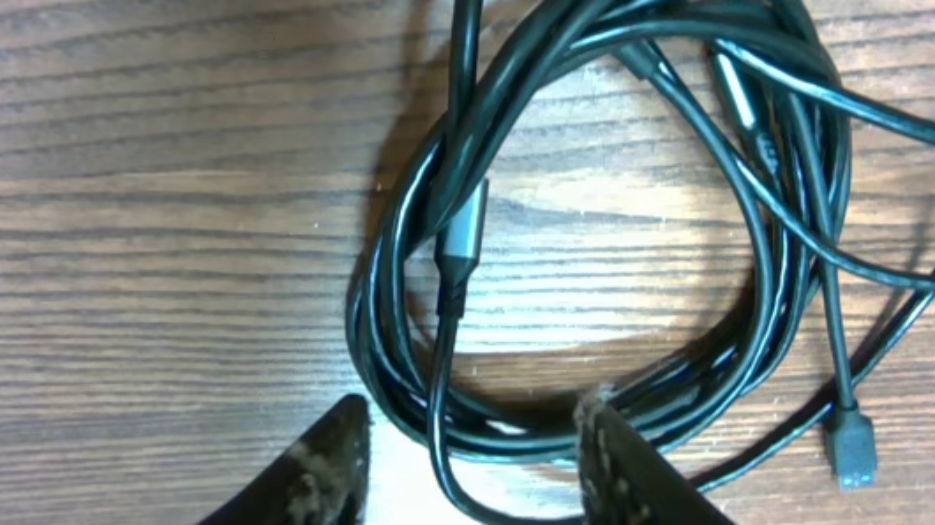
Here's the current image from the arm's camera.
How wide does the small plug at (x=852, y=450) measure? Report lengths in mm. 15 mm.
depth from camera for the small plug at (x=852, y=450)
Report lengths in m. 0.197 m.
